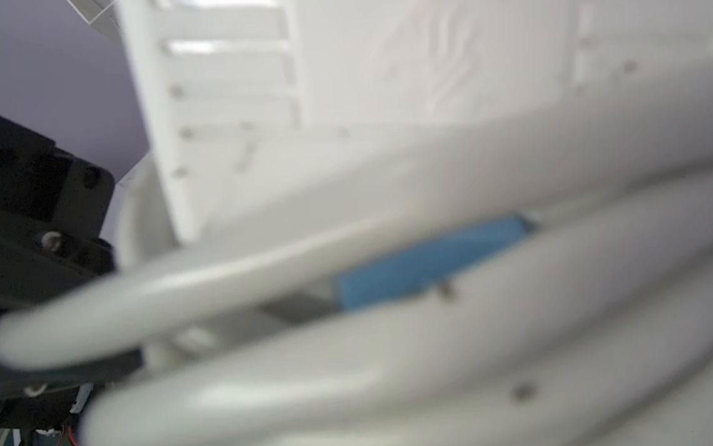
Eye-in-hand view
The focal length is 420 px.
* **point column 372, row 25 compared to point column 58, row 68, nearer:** Point column 372, row 25
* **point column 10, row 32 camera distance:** 23 inches
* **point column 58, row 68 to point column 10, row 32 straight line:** 2 inches
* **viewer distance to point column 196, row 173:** 2 inches
